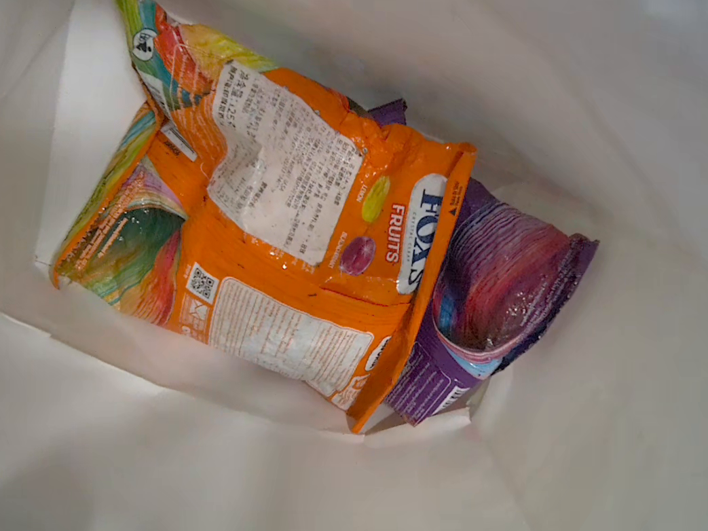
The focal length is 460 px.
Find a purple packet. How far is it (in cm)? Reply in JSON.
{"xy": [508, 282], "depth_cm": 20.2}
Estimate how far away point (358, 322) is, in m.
0.199
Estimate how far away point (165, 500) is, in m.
0.185
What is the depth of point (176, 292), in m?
0.203
